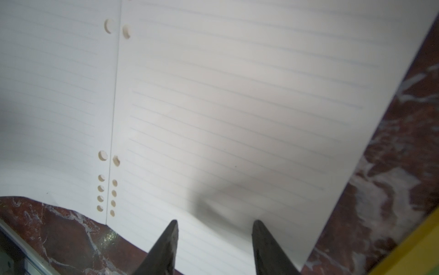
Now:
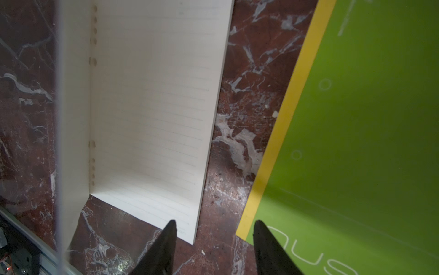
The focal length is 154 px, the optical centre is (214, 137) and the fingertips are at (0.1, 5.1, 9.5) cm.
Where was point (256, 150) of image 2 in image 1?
[412, 207]
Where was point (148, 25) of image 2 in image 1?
out of view
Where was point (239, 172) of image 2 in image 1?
[365, 232]
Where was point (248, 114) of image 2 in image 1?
[417, 144]
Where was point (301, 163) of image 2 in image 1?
out of view
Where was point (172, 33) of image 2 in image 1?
out of view
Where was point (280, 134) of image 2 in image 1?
out of view
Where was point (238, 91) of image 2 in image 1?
[409, 99]
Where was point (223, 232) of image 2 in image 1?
out of view
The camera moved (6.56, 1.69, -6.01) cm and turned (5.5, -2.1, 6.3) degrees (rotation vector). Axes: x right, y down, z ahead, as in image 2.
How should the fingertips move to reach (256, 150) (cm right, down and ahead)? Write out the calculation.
Same point in image 1: (412, 207)
Lens distortion: small
Corrected for the turn = (412, 207) rotated by (-5.5, 2.1, -6.3) degrees = (445, 205)
Shift in x = 445 - 256 = 189 px
Pixels from centre = 445 - 214 = 231 px
Depth = (focal length * move right - pixels from centre * move ahead) / shift = (154 * 6.56 - 231 * (-6.01)) / 189 = (1010.24 - (-1388.31)) / 189 = 2398.55 / 189 = 12.7 cm
Right of the camera = (x - centre x) * depth / focal length = (256 - 214) * 12.7 / 154 = 3.5 cm
Down from the camera = (y - centre y) * depth / focal length = (150 - 137) * 12.7 / 154 = 1.1 cm
Offset = (right, down, depth) - fingertips = (3.5, 1.1, 12.7) - (0.1, 5.1, 9.5) = (3.4, -4.0, 3.2) cm
Would the fingertips close on that exact spot? no
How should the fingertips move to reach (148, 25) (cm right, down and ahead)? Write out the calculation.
Same point in image 1: out of view, so can't triangulate
Depth by eye: about 14.2 cm
Right of the camera: about -6.1 cm
Down from the camera: about -9.7 cm
Offset = (right, down, depth) - fingertips = (-6.1, -9.7, 14.2) - (0.1, 5.1, 9.5) = (-6.2, -14.8, 4.7) cm
Would the fingertips close on that exact spot? no
